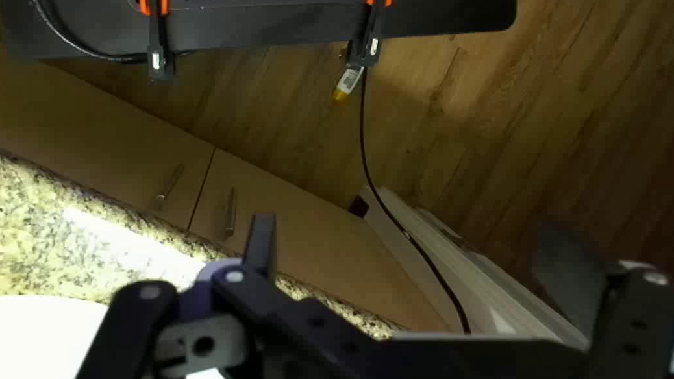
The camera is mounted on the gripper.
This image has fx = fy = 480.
Q1. Could you tell me how far apart the point at column 299, row 309 and the point at column 523, row 115 really are, in millimetres? A rough figure will do. Tell me briefly.
A1. Somewhere around 1517 mm.

Q2. Could you tell me how far apart the point at column 55, row 146 and the point at column 643, row 31 really are, in millimetres? A rough figure will do. Tell me briefly.
A2. Somewhere around 1605 mm.

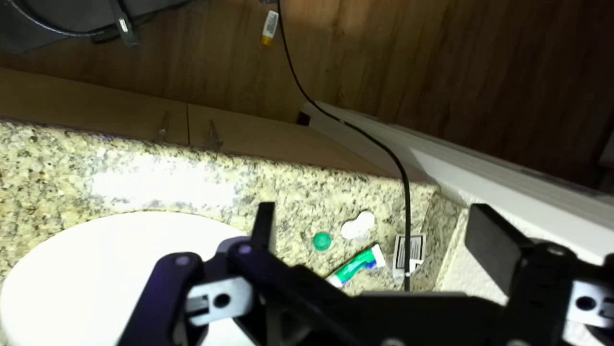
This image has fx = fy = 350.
Q3. Could you tell me how far apart the point at column 324, row 184 and the point at column 450, row 38 really are, in millimetres? A rough figure will do. Tell me briefly.
A3. Somewhere around 1306 mm.

Q4. Could you tell me how far apart the point at column 69, row 149 and the point at column 296, row 305 really are, in millimetres? A rough figure will do. Tell me briefly.
A4. Somewhere around 472 mm.

